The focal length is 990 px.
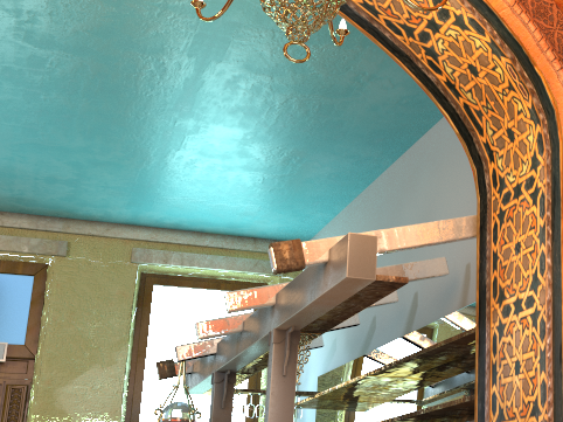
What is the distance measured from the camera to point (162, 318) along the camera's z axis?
1242 centimetres

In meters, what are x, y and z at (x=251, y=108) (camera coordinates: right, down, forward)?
(-0.24, -0.88, 8.79)

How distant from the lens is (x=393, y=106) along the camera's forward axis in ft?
28.0

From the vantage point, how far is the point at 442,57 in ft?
19.5

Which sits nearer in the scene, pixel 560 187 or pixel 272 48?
pixel 560 187

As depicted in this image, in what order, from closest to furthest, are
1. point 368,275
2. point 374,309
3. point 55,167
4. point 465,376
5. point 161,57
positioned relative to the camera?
1. point 368,275
2. point 465,376
3. point 161,57
4. point 374,309
5. point 55,167

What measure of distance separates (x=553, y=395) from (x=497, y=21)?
2.05m

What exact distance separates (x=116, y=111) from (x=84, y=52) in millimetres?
1141

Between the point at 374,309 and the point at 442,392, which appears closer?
the point at 442,392

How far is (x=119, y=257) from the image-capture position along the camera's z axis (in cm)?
1238

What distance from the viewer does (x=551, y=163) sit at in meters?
5.26

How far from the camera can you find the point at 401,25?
236 inches

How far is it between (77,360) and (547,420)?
25.9 feet

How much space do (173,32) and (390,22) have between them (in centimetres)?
205

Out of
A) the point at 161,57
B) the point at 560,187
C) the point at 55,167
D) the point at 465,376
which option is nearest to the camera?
the point at 560,187

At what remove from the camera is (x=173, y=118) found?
9.14m

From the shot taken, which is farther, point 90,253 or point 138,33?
point 90,253

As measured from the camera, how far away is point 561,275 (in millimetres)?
4984

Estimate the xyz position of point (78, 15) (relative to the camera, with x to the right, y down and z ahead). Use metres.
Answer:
(-1.37, -1.35, 7.43)

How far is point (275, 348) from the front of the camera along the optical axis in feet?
23.2

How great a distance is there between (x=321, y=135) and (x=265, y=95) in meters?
0.95

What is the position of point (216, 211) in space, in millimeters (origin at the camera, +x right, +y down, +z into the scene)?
(-684, 4, 11730)

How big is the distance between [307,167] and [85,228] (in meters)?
3.32
